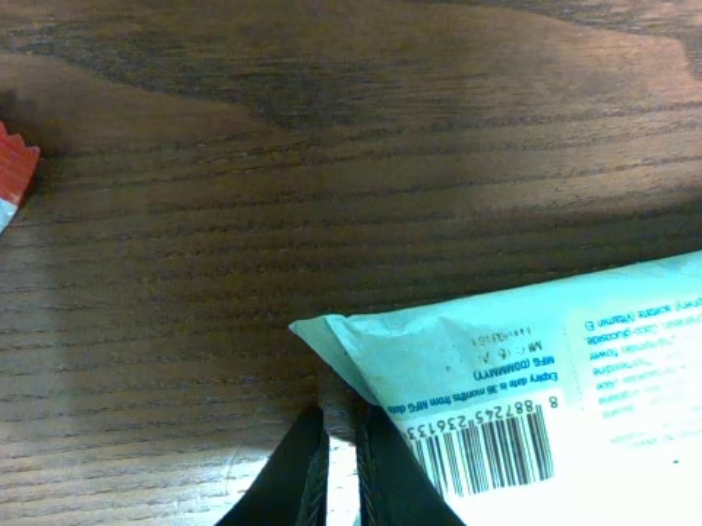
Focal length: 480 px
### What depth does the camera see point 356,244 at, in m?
The depth is 0.09 m.

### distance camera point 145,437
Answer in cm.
9 cm.

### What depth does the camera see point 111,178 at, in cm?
8 cm from the camera.

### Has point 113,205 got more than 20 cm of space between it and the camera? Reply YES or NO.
NO

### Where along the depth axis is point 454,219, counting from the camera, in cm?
9 cm, roughly.

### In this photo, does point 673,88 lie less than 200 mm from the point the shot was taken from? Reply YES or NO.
YES

